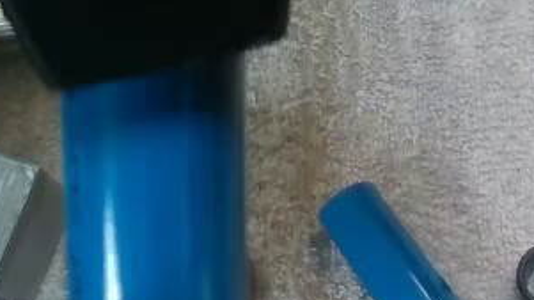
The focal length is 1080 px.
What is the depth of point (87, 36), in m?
0.09
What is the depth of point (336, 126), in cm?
32.5
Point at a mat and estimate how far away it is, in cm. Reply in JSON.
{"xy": [343, 102], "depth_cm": 32.7}
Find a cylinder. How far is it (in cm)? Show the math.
Pixel: (149, 244)
Edges: (67, 287), (245, 282)
Span in pixels = sqrt((245 - 67)**2 + (287 - 282)**2) = 178 px
True span ~ 1.5 cm
Depth = focal length * true span / span in pixels = 1080 * 1.5 / 178 = 9.1 cm
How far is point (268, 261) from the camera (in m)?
0.32
